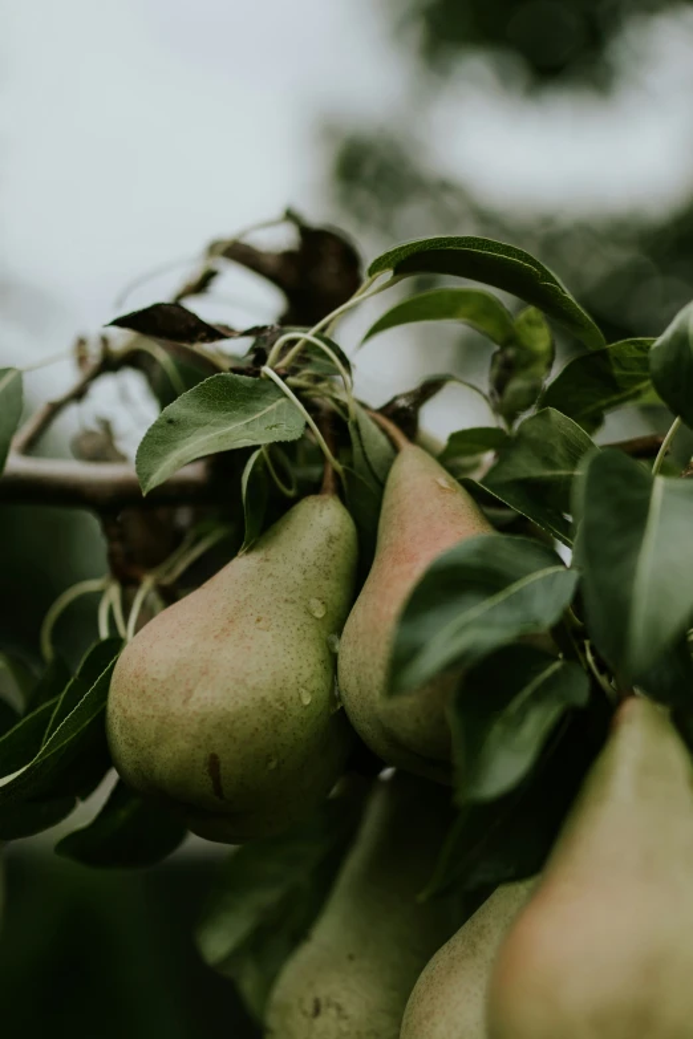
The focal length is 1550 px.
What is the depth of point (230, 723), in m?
0.379
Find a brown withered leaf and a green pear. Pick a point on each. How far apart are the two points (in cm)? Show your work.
Brown withered leaf: at (173, 325), depth: about 45.4 cm
Green pear: at (244, 682), depth: about 38.3 cm
Offset in the image plane: about 10.0 cm
Depth offset = 45.4 - 38.3 = 7.1 cm
Distance = sqrt(offset in the image plane^2 + depth offset^2) = sqrt(10.0^2 + 7.1^2) = 12.3 cm
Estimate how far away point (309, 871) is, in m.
0.486
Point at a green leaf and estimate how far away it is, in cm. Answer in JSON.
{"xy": [494, 274], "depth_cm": 42.6}
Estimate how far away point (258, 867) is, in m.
0.502
